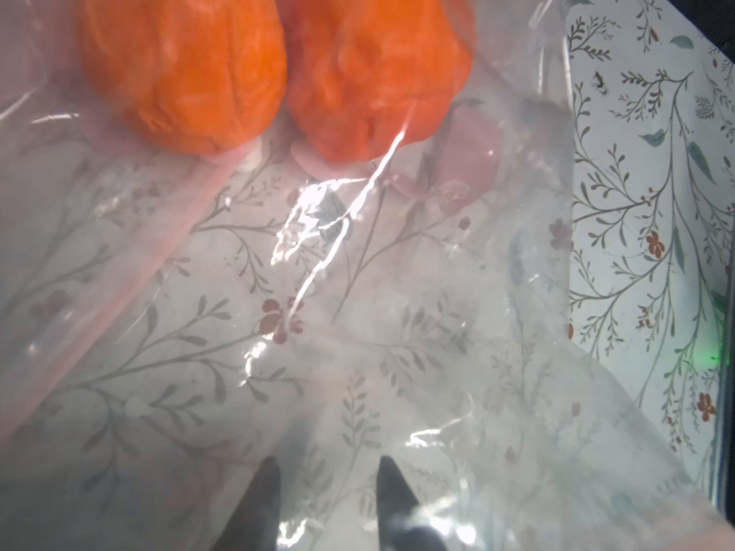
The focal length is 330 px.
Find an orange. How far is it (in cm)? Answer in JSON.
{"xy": [184, 75], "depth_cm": 8.7}
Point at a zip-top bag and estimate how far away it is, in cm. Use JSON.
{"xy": [389, 326], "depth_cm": 14.3}
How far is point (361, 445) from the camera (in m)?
0.130
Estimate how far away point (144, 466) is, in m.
0.109
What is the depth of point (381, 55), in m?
0.097
